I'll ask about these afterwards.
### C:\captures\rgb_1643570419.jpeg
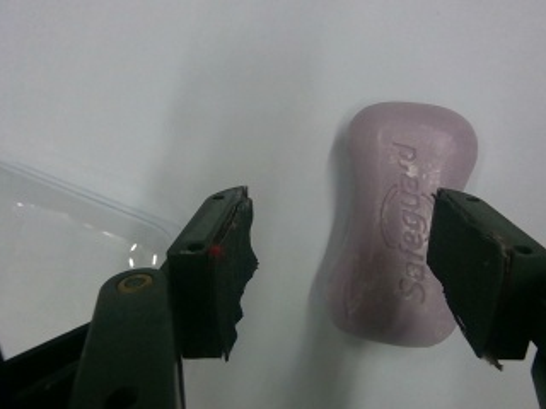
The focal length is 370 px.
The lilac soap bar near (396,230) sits 12.8 cm from the camera.
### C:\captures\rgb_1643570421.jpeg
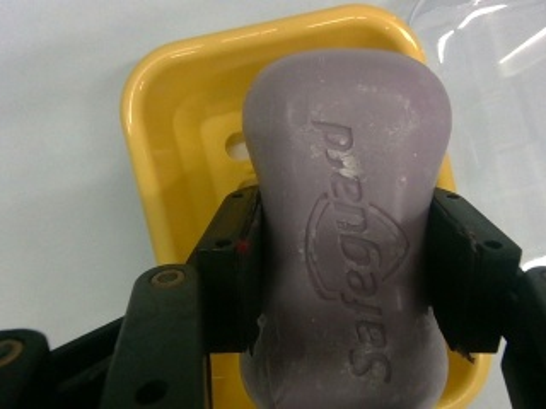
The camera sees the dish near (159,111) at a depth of 11.7 cm.
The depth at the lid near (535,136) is 13.7 cm.
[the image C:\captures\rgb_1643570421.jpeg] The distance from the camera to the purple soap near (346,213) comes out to 6.7 cm.
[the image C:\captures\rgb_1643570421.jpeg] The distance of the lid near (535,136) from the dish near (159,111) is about 13.9 cm.
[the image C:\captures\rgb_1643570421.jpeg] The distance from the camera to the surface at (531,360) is 5.9 cm.
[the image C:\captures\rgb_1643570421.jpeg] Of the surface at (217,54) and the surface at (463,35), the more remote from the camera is the surface at (463,35).
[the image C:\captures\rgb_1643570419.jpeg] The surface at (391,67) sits 16.4 cm from the camera.
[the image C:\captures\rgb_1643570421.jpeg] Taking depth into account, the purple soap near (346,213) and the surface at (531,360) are 4.1 cm apart.
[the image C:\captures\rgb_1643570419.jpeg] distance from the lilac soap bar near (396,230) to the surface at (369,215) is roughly 1.1 cm
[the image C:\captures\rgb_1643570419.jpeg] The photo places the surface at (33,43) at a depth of 20.1 cm.
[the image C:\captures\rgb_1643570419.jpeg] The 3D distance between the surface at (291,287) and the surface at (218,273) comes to 9.1 cm.
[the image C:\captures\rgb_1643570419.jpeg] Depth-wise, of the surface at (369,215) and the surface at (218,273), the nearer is the surface at (218,273).
